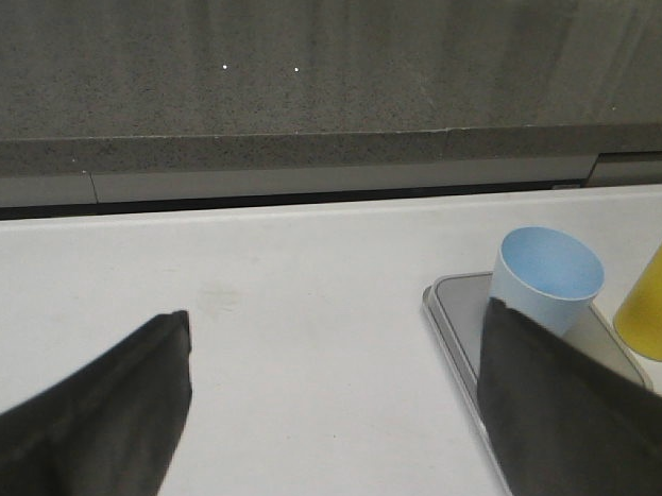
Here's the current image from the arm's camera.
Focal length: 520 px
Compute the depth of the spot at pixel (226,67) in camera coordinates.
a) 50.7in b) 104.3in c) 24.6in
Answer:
c
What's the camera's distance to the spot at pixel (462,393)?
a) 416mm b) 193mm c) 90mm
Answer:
a
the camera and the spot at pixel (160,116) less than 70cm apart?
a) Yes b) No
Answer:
a
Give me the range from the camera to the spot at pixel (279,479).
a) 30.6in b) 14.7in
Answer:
b
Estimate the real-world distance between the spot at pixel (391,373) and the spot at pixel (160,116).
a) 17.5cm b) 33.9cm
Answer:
b
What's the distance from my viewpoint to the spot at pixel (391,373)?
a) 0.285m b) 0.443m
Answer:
b
